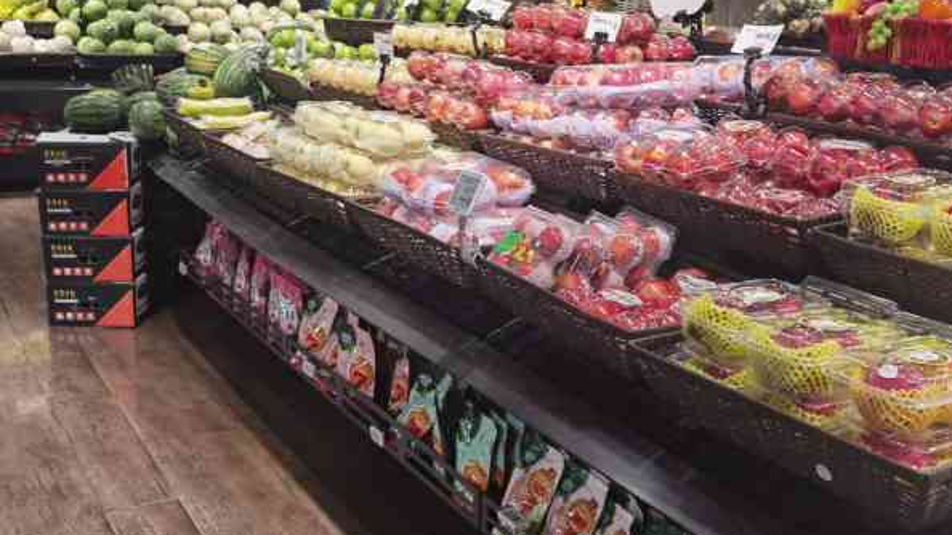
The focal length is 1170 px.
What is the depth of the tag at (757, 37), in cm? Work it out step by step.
Endpoints: (733, 38), (779, 39)
Physical span ≈ 11.3 cm
Span in pixels = √((779 - 733)² + (39 - 38)²) = 46 px
Distance = focal length × physical span / span in pixels = 1170 × 11.3 / 46 = 287.4 cm
